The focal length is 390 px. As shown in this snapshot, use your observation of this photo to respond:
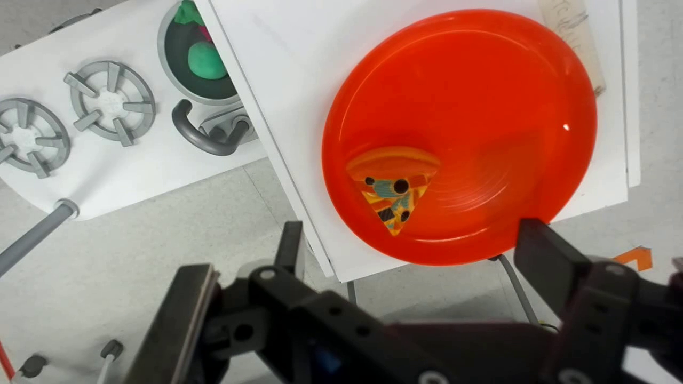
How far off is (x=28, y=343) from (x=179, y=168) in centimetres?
141.9

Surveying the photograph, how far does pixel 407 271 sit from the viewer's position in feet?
4.399

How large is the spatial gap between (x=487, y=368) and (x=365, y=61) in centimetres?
20.5

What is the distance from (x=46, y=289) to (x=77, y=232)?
0.311m

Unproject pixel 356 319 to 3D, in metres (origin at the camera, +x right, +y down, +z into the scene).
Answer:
(0.003, 0.029, 0.088)

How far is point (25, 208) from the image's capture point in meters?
1.280

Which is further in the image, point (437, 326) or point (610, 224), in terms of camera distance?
point (610, 224)

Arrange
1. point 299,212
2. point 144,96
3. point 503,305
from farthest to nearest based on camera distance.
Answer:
point 503,305 > point 144,96 > point 299,212

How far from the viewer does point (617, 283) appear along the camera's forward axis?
10.8cm

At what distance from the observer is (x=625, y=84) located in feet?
0.862

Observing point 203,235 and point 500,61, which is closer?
point 500,61

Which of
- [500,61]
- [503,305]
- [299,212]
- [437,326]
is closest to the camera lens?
[437,326]

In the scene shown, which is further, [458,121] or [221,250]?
[221,250]

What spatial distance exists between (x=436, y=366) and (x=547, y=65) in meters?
0.241

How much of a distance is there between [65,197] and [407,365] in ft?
2.814

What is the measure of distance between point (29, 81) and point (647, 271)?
5.635 ft

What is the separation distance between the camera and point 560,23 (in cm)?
25.6

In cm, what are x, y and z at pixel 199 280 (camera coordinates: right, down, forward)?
(-3.9, 2.5, 10.8)

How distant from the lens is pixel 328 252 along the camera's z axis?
33.0cm

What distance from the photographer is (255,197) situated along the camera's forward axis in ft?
4.174

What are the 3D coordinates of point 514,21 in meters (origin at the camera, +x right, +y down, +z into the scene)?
(0.105, -0.103, 0.236)

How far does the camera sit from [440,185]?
292 millimetres

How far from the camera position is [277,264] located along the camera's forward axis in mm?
122
